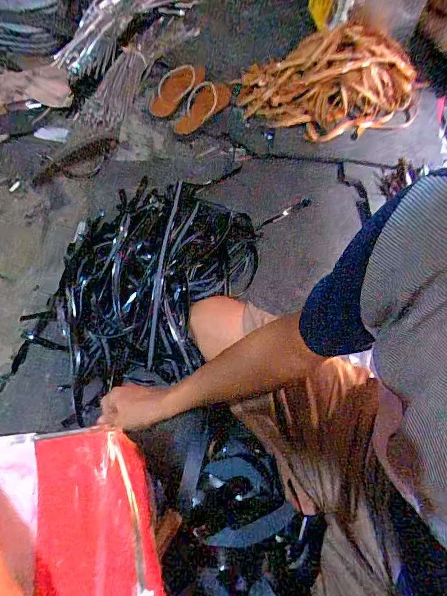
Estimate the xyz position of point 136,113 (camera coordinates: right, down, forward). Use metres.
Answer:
(-0.248, -0.527, 1.066)

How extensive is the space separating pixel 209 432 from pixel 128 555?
448mm

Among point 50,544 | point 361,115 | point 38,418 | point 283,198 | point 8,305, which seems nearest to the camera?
point 50,544

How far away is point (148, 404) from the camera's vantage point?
0.557 meters

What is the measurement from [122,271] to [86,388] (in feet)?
0.734

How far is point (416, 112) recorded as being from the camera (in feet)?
3.449

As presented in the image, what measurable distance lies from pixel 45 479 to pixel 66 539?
0.114 feet

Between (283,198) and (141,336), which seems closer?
(141,336)

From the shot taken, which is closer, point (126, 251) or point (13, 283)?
point (126, 251)

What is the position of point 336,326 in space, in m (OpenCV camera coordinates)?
(0.112, 0.028, 0.370)

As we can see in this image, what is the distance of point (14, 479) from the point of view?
20.8 cm

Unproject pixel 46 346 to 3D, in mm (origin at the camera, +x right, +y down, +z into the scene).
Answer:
(-345, 95, 729)

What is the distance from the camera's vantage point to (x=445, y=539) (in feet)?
0.767

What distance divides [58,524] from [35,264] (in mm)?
729

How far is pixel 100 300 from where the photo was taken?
68.7cm

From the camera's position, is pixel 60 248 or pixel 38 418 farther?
pixel 60 248

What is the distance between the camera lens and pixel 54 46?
106.8 cm

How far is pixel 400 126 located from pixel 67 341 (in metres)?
1.015

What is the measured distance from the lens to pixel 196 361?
2.240ft

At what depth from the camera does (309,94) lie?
0.990 meters

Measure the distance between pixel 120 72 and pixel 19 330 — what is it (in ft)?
2.492

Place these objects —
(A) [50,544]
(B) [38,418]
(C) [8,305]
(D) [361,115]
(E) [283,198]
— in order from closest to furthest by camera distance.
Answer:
(A) [50,544] < (B) [38,418] < (C) [8,305] < (E) [283,198] < (D) [361,115]

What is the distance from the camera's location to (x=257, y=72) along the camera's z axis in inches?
42.27
